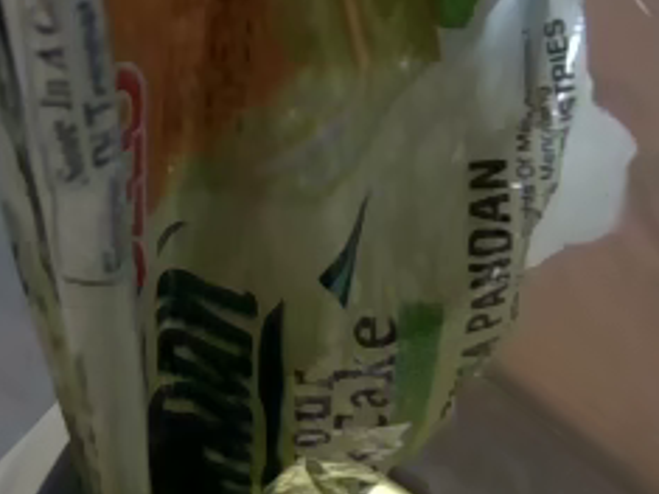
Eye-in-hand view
What is the distance between the camera and the wrapper seen at x=256, y=79 in m? Leave out the unit.
0.094
What is the distance between the camera and the surface at x=497, y=23 in m? Leave out the unit.
0.105
What is the distance between the camera and the surface at x=450, y=464 in m? Leave out the unit.
0.348
What is the distance between the camera and the surface at x=236, y=220 in m? Leave out the unit.
0.098
